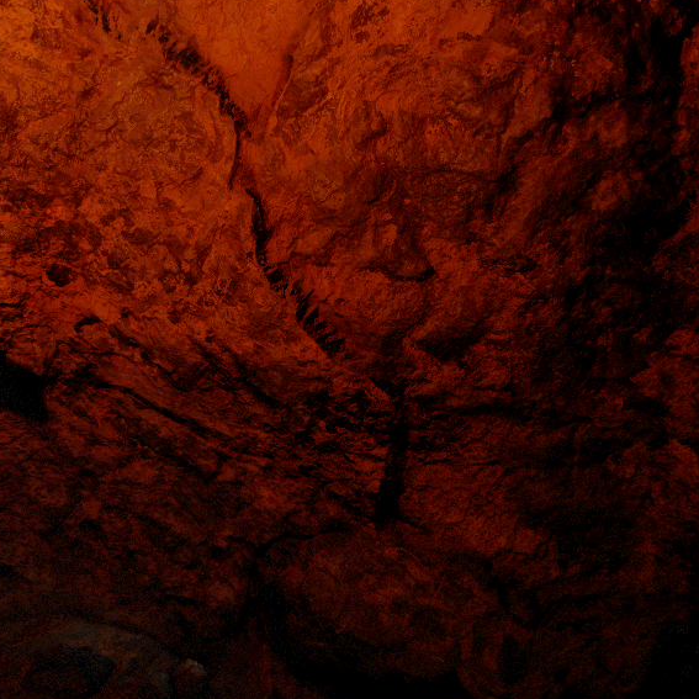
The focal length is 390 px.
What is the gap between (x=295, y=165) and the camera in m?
1.25

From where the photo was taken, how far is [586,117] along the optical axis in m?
1.16

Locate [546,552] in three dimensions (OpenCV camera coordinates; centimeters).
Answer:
(69, 71, 144)

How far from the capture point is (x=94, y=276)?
156 cm

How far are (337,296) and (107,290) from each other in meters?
0.99

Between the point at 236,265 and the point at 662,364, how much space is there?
1411 millimetres

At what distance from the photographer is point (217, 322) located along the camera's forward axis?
139cm

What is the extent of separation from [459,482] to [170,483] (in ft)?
4.17

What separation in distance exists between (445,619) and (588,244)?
142 cm

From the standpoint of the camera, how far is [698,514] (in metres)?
1.33

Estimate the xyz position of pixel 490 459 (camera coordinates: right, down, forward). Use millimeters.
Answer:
(484, 378, 1399)

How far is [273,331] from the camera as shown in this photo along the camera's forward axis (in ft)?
4.28

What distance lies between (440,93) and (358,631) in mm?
1968

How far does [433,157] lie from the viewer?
121cm

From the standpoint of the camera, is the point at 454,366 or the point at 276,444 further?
the point at 276,444

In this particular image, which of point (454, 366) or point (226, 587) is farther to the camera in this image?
point (226, 587)

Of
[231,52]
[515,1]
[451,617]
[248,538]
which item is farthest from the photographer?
[248,538]

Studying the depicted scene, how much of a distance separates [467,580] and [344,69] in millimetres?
1812

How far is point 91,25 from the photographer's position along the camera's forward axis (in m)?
1.42

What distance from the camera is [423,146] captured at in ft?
3.98

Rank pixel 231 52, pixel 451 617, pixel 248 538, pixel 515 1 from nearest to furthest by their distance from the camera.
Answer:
1. pixel 515 1
2. pixel 231 52
3. pixel 451 617
4. pixel 248 538

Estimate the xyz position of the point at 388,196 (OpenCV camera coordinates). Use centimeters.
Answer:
(12, -48, 124)

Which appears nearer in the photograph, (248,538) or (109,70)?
(109,70)
